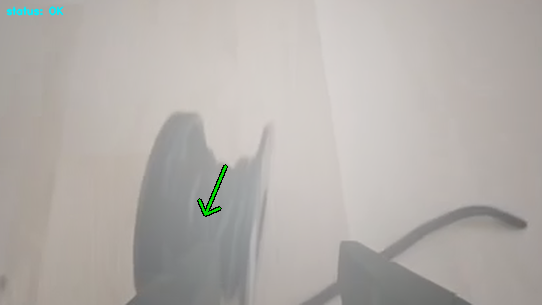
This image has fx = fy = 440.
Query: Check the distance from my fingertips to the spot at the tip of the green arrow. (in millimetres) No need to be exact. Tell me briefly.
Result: roughly 36 millimeters
